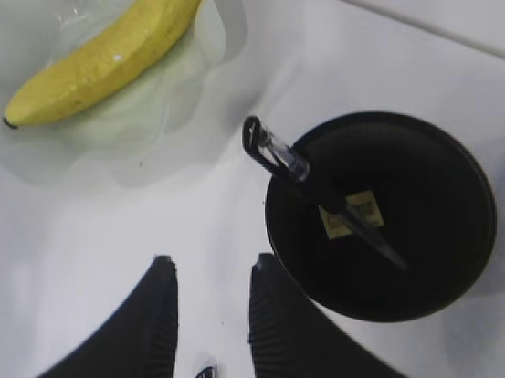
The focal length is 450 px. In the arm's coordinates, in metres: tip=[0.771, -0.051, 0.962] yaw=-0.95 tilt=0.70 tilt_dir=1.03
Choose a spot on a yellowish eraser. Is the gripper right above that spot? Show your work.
Yellowish eraser: pixel (365, 205)
Spot straight below the gripper: (291, 265)
Error right in the image ~ 0.046 m
Error up in the image ~ 0.032 m
Image right, in the arm's axes = (cos(yaw), sin(yaw)) = (cos(-0.95), sin(-0.95)) = (0.582, -0.813)
Image up, in the arm's axes = (-sin(yaw), cos(yaw)) = (0.813, 0.582)
Move = error right * image right + error up * image up = 0.046 * (0.582, -0.813) + 0.032 * (0.813, 0.582) = (0.053, -0.019) m
Goal = tip + move = (0.771, -0.051) + (0.053, -0.019) = (0.824, -0.070) m
Distance to move = sqrt(0.053**2 + (-0.019)**2) = 0.056 m
Lined up (within 0.02 m)? 0.056 >= 0.02, so no
